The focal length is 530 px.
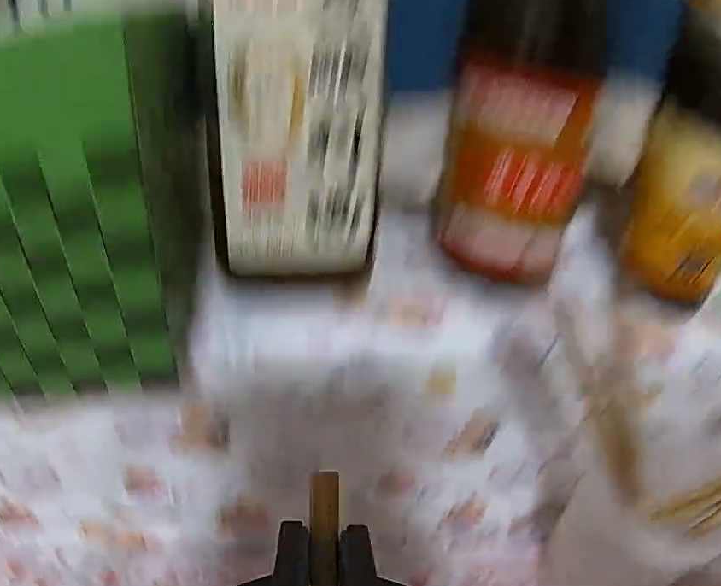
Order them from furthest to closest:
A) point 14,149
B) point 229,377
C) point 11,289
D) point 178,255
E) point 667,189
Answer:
point 667,189 > point 229,377 > point 178,255 > point 11,289 > point 14,149

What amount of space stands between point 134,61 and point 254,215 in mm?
90

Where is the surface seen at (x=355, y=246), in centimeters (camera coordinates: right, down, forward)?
(-0.2, -1.9, 21.6)

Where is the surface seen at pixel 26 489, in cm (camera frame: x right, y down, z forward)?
(-17.2, 9.3, 21.6)

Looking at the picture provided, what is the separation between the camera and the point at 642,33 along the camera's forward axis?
20.5 centimetres

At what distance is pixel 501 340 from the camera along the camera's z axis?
0.719ft

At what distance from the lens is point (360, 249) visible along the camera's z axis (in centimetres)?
21.7

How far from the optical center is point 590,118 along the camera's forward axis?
199 mm

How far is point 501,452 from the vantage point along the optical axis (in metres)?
0.260

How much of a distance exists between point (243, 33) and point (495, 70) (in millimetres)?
96

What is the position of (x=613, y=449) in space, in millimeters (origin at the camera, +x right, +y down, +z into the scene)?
(108, 61, 196)

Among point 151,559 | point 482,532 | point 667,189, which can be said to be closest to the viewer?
point 667,189

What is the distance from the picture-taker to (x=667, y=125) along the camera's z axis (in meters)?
0.219

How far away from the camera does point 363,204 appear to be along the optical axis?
0.678 feet

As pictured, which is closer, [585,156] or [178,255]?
[178,255]

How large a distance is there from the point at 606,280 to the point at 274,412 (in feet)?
0.630

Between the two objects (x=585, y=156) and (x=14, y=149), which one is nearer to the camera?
(x=14, y=149)

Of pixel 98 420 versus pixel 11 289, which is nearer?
pixel 11 289

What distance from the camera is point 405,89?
21.7 centimetres

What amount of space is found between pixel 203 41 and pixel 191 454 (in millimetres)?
177

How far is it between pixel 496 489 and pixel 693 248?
0.569 feet

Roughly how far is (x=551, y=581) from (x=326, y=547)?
0.681 feet

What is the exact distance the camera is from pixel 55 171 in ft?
0.401
